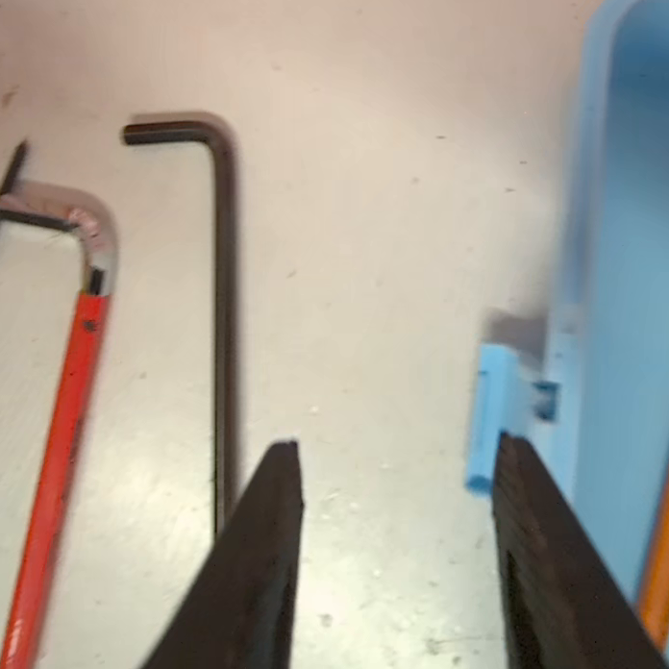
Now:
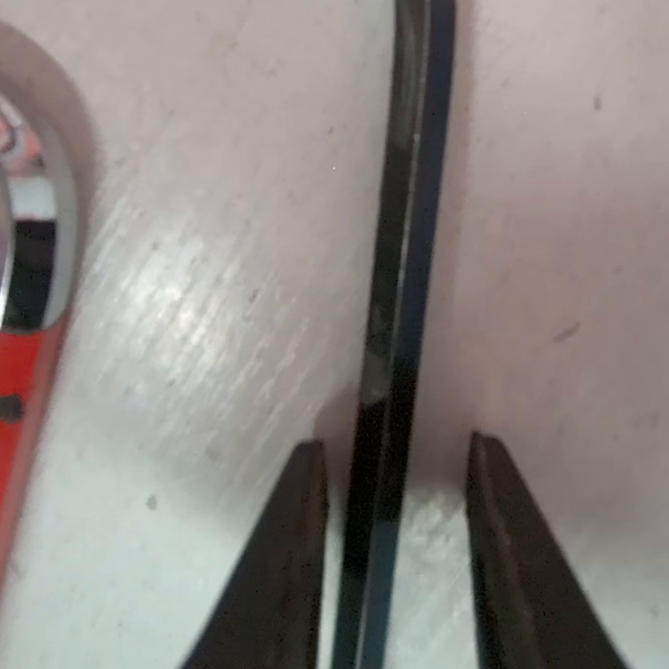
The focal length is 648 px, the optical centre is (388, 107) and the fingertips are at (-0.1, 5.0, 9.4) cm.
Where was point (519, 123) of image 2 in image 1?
[263, 198]
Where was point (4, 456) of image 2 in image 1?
[89, 347]
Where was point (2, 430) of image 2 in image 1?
[88, 336]
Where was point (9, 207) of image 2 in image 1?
[89, 260]
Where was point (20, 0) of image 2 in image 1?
[96, 185]
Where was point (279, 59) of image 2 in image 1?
[181, 191]
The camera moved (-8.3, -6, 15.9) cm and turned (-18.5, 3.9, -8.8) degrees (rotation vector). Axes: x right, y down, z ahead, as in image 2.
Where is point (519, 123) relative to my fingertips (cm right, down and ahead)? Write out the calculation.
Match in image 1: (263, 198)
Lens distortion: small
Corrected for the turn = (263, 198) rotated by (18.5, -3.9, 8.8) degrees = (218, -37)
Shift in x = 218 - 519 = -301 px
Pixels from centre = 218 - 388 = -170 px
Depth = (focal length * move right - pixels from centre * move ahead) / shift = (648 * (-8.3) - (-170) * 15.9) / (-301) = (-5378.4 - (-2703)) / (-301) = -2675.4 / (-301) = 8.9 cm
Right of the camera = (x - centre x) * depth / focal length = (519 - 388) * 8.9 / 648 = 1.8 cm
Down from the camera = (y - centre y) * depth / focal length = (123 - 107) * 8.9 / 648 = 0.2 cm
From the fingertips = (right, down, depth) - fingertips = (1.8, 0.2, 8.9) - (-0.1, 5.0, 9.4) = (1.9, -4.8, -0.5) cm
If I closed now, would that point be between the fingertips? no
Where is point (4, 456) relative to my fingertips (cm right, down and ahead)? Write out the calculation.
Match in image 1: (89, 347)
Lens distortion: small
Corrected for the turn = (89, 347) rotated by (18.5, -3.9, 8.8) degrees = (34, 83)
Shift in y = 83 - 456 = -373 px
Pixels from centre = 83 - 107 = -24 px
Depth = (focal length * move down - pixels from centre * move ahead) / shift = (648 * (-6) - (-24) * 15.9) / (-373) = (-3888 - (-381.6)) / (-373) = -3506.4 / (-373) = 9.4 cm
Right of the camera ~ -5.6 cm
Down from the camera ~ 4.7 cm
From the fingertips = (right, down, depth) - fingertips = (-5.6, 4.7, 9.4) - (-0.1, 5.0, 9.4) = (-5.5, -0.3, 0.0) cm
If I closed now, would that point be between the fingertips? no
